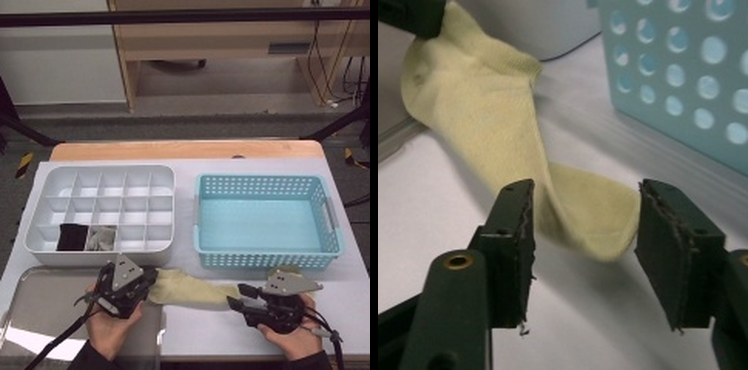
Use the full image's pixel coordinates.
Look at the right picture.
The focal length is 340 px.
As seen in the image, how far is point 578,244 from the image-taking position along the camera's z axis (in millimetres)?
105

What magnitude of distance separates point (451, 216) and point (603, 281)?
0.08 metres

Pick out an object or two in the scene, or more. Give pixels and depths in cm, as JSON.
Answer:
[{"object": "sock", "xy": [580, 212], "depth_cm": 12.3}, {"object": "white table", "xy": [388, 231], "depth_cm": 16.0}]

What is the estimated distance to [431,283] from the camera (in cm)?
6.1

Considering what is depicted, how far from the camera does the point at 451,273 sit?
0.207ft

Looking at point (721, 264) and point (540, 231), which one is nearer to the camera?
point (721, 264)

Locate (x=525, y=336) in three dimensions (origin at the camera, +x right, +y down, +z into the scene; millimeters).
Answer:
(-13, 53, 117)

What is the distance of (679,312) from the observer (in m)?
0.07

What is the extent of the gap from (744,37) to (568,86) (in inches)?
4.75

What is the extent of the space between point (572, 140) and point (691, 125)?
60 millimetres

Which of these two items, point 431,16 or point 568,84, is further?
point 568,84

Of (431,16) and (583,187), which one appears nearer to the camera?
(583,187)

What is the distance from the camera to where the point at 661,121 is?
6.38 inches

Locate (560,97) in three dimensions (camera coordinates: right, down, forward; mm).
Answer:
(-1, -54, 206)

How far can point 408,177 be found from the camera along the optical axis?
7.17 inches

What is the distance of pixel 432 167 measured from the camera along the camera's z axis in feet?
0.60

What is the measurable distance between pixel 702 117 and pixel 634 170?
1.45 inches

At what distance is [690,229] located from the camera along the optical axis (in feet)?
0.23
